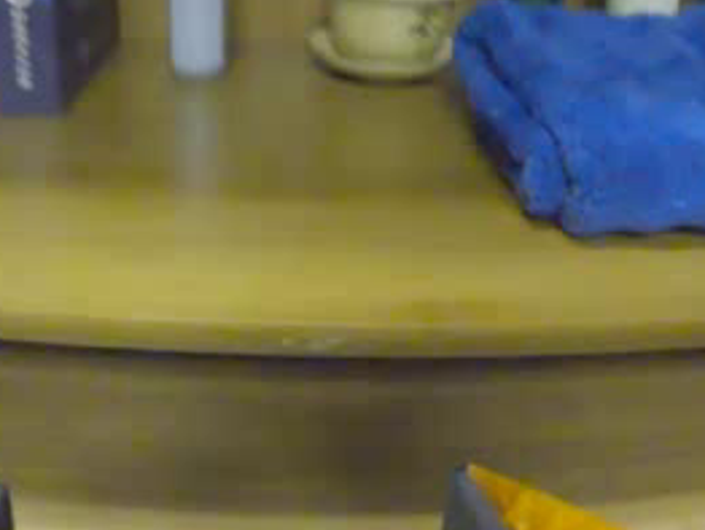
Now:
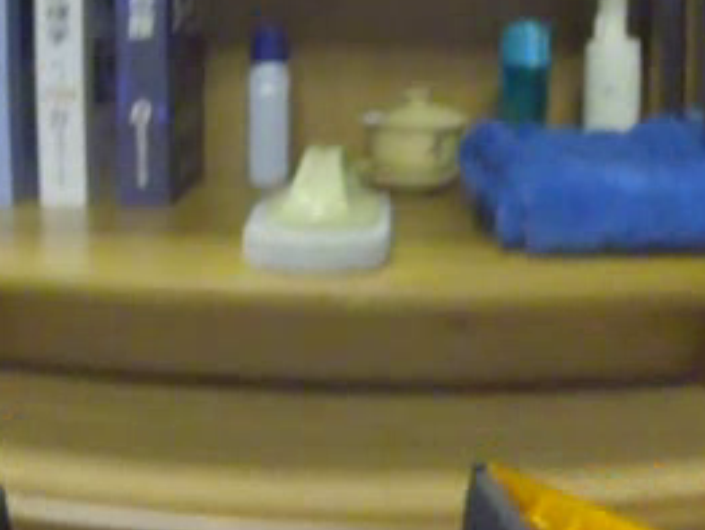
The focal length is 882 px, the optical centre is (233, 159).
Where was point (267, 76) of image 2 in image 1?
out of view
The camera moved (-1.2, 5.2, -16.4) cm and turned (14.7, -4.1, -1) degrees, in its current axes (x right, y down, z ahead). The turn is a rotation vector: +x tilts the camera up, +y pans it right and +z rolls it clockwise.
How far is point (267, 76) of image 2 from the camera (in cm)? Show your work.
Same point in image 1: out of view, so can't triangulate
Depth ≈ 64.6 cm
